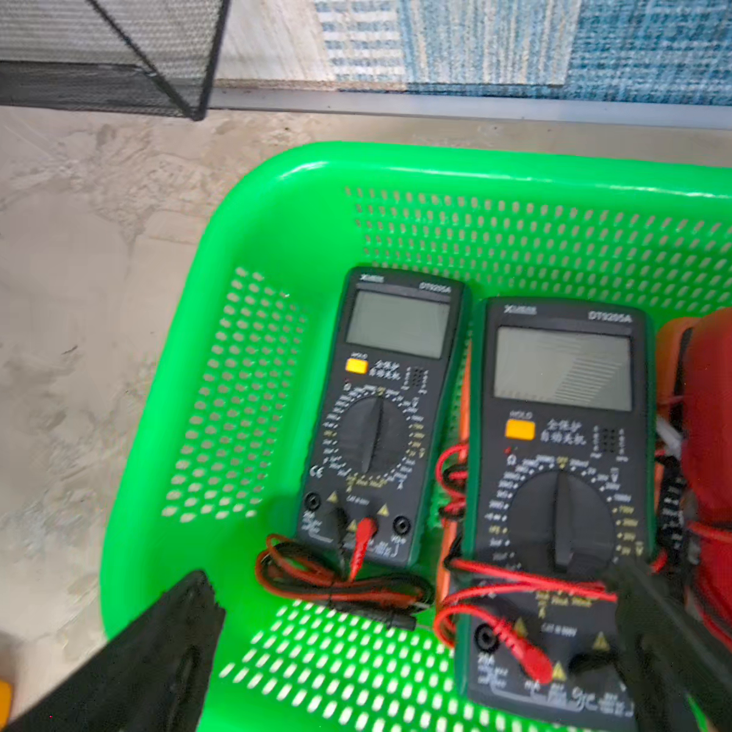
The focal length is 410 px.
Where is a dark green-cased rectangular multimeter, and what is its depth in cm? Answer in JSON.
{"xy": [389, 390], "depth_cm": 25.5}
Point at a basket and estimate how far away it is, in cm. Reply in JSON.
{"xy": [673, 240], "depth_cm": 21.1}
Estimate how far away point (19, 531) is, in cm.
31.0
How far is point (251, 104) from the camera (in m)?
0.385
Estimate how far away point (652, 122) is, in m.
0.320
